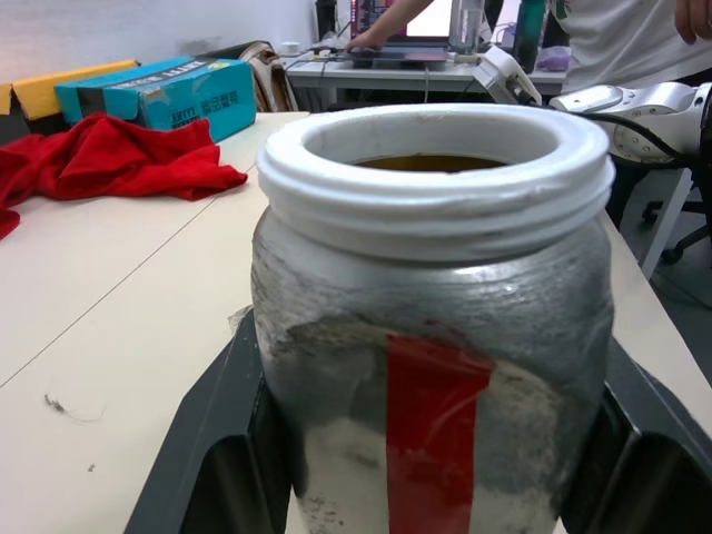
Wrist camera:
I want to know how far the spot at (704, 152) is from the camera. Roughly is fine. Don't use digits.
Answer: Thirty-two centimetres.
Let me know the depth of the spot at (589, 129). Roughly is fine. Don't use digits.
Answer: Six centimetres.
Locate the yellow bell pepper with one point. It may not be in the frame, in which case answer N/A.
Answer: N/A
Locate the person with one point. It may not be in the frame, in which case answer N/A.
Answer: (602, 32)
